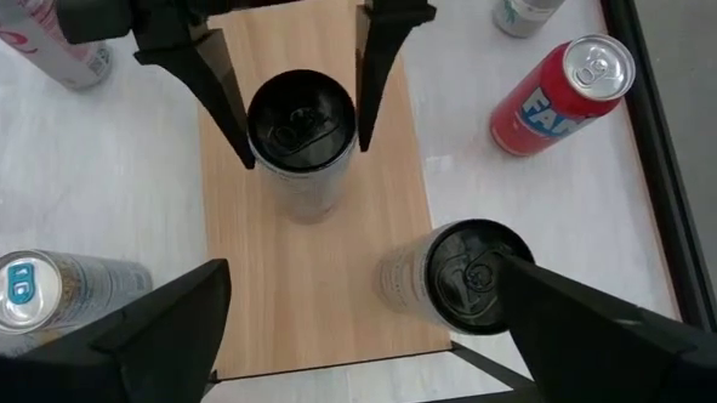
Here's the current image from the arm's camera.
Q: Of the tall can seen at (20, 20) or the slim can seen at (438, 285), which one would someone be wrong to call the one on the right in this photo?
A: the tall can
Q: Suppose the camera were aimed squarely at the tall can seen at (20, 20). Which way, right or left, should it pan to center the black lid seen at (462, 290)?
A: right
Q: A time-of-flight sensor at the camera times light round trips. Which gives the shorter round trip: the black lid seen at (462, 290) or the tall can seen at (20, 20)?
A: the black lid
